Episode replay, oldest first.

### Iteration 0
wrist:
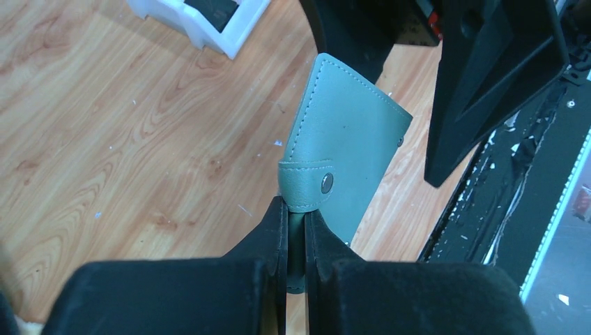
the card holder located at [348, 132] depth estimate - 14.0 cm
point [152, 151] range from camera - 37.2 cm

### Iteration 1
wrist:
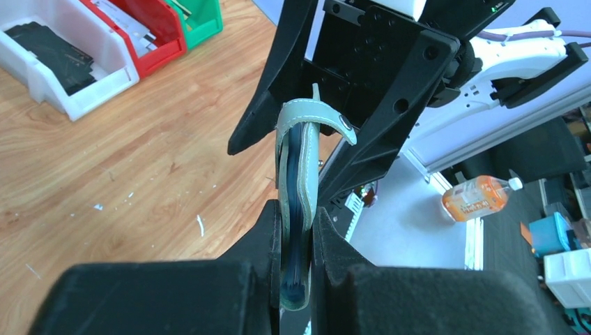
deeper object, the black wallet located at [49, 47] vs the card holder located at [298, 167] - the black wallet
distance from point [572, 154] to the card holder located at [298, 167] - 267.2 cm
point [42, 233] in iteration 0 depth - 34.7 cm

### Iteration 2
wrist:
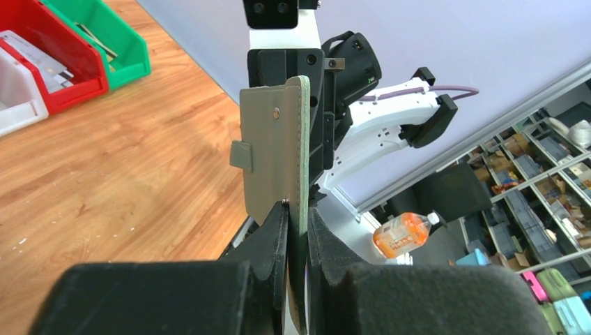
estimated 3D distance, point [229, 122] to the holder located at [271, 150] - 66.9 cm
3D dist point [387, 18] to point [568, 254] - 456.6 cm
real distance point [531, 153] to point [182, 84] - 571.0 cm

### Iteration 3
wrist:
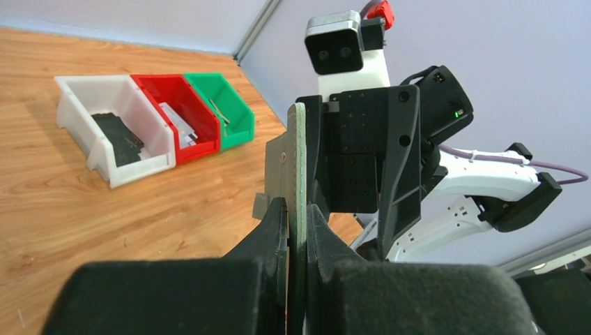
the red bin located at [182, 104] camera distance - 65.5 cm
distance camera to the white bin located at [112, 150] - 44.0 cm
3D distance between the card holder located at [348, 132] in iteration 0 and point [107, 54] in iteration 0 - 39.6 cm
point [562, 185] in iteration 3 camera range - 68.4 cm
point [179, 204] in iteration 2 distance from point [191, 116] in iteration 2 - 23.7 cm
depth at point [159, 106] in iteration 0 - 38.2 cm
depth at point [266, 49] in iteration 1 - 73.5 cm
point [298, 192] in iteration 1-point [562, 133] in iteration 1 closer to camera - point [298, 192] in iteration 1
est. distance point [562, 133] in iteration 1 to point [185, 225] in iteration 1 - 272.7 cm
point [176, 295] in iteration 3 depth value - 3.1 cm
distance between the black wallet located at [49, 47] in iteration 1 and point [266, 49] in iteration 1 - 43.7 cm
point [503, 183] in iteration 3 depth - 41.0 cm
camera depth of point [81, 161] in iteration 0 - 36.4 cm
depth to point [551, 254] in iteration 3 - 71.8 cm
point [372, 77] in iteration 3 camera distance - 24.2 cm
